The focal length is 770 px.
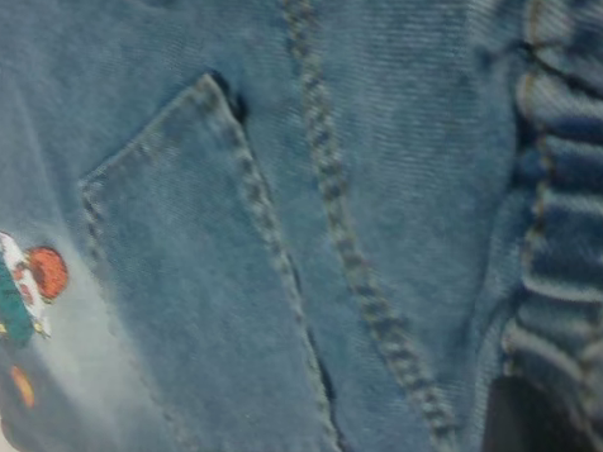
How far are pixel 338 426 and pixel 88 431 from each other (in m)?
0.214

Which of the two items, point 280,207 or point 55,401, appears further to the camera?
point 55,401

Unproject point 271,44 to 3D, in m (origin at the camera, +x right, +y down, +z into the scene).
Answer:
(-0.008, -0.046, 0.197)

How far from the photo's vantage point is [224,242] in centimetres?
24.4

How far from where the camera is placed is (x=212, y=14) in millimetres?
210

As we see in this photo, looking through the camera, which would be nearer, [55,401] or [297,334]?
[297,334]

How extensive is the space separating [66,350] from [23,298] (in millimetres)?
45

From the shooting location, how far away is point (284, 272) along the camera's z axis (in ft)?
0.743

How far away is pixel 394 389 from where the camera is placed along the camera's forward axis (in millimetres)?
209

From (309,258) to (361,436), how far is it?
55mm

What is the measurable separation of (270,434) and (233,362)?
27mm

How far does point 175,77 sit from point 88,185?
0.084 meters

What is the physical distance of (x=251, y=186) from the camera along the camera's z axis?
0.224 meters

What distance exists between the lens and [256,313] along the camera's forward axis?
0.802ft

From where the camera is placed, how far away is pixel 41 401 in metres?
0.447

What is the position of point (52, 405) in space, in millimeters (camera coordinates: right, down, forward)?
(-141, 102, 434)

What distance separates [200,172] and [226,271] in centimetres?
3.4

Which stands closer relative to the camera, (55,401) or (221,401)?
(221,401)

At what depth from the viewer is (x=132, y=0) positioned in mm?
233

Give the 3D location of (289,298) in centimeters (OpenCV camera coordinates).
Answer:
(-0.4, 2.2, 22.9)

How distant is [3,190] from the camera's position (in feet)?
1.188
